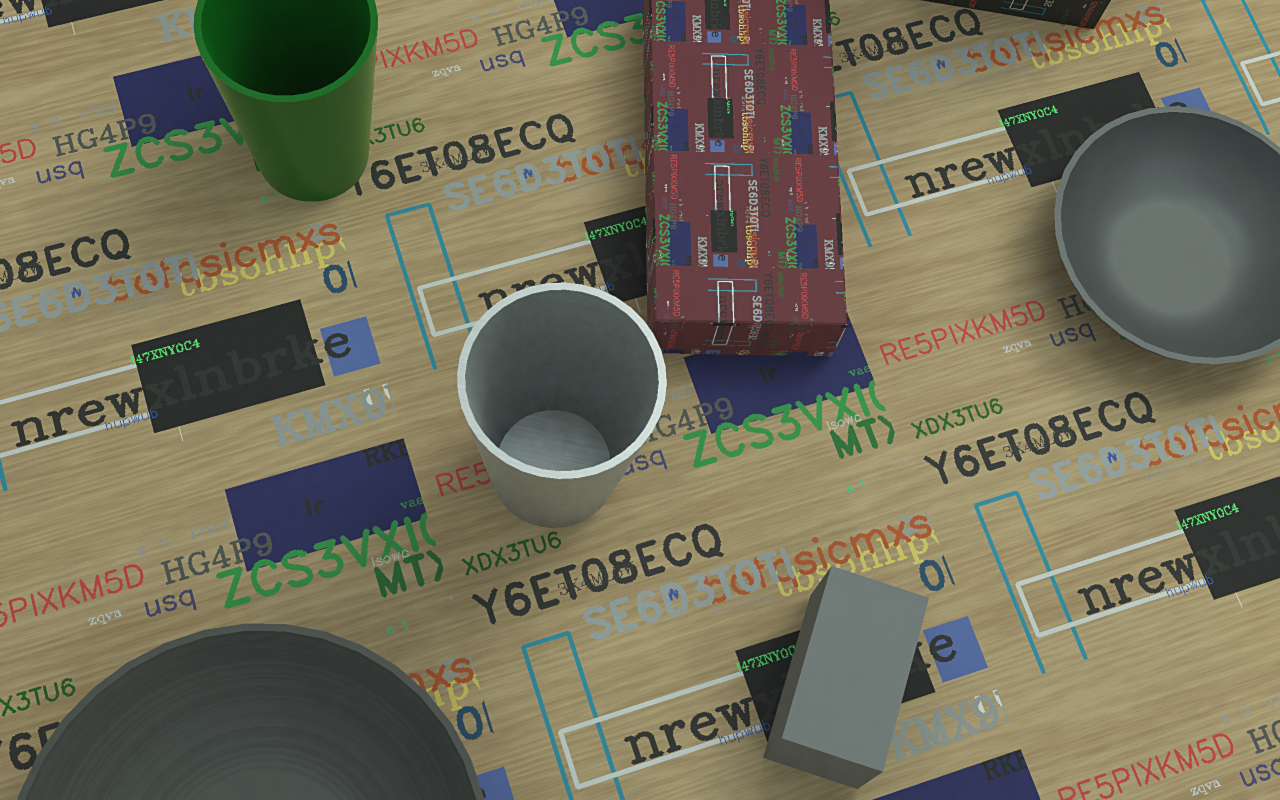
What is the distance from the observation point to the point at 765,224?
2.615 feet

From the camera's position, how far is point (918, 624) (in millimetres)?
727

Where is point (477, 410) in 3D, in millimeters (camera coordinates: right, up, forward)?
(-66, -4, 722)

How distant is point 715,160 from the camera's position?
0.806m

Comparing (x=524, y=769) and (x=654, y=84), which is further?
(x=654, y=84)

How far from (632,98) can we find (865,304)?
0.495ft

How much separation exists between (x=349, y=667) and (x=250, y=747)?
5.9cm

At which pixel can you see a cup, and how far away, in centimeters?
(560, 398), 78.7 centimeters

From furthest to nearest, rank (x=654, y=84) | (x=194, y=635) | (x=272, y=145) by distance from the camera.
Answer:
(x=654, y=84), (x=272, y=145), (x=194, y=635)

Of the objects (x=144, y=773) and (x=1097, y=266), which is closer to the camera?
(x=144, y=773)

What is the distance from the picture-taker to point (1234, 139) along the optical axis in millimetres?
845

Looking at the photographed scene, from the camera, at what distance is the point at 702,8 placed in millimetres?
832

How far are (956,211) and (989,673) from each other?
0.222 metres

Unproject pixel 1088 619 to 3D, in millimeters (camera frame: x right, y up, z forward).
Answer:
(199, -97, 788)

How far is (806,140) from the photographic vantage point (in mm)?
813

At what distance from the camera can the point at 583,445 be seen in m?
0.793

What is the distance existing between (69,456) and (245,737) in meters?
0.150

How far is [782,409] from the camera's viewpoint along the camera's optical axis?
2.659ft
